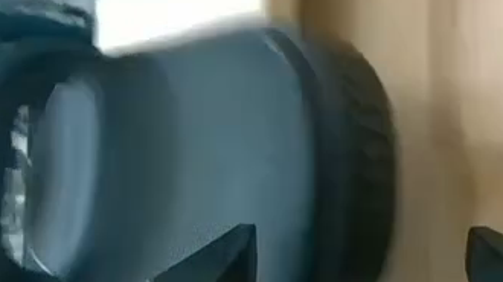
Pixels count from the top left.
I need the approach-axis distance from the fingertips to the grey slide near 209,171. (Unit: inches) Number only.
1.1
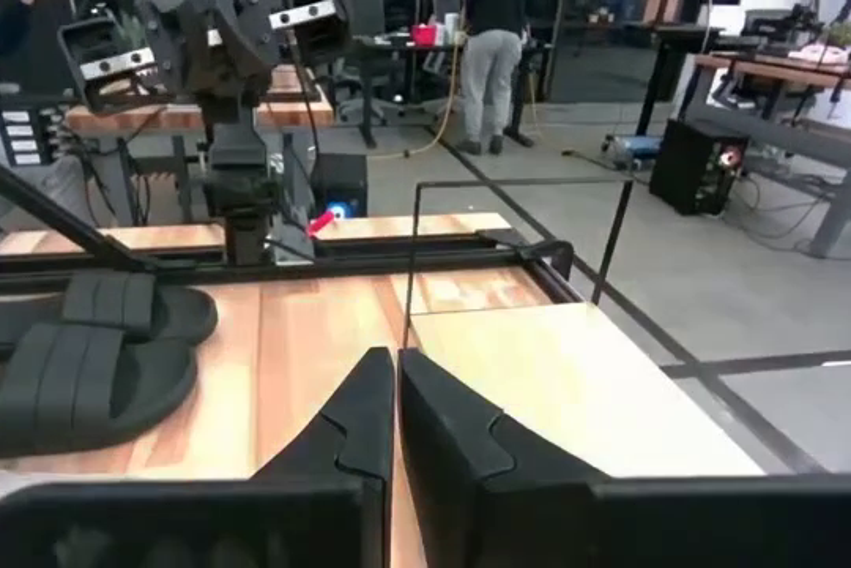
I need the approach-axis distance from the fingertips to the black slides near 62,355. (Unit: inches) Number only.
10.7
